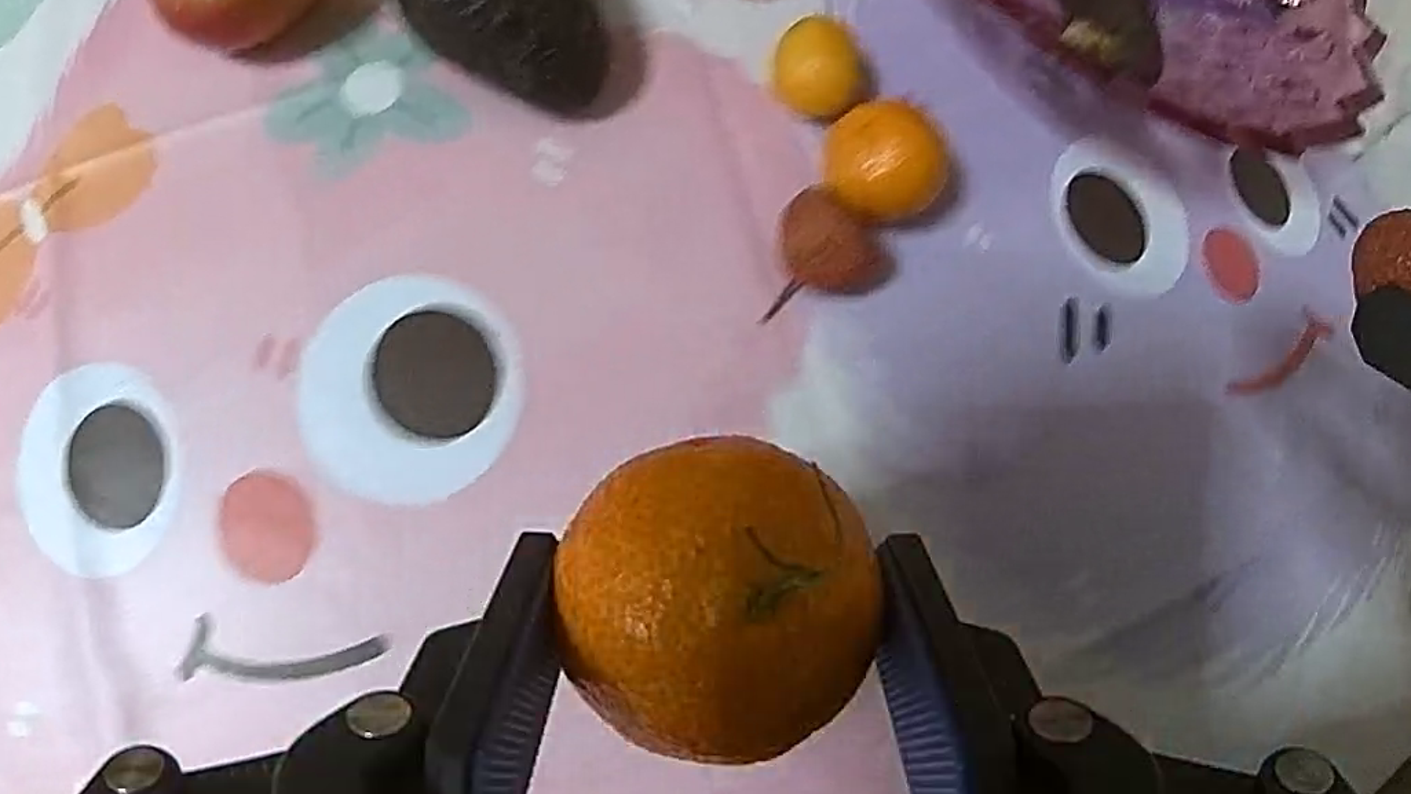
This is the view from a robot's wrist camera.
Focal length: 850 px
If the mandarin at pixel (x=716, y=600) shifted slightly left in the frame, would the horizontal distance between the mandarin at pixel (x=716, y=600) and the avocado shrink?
yes
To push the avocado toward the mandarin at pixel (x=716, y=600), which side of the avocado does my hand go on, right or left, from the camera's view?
left
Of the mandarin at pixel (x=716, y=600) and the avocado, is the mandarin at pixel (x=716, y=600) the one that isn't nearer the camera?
no
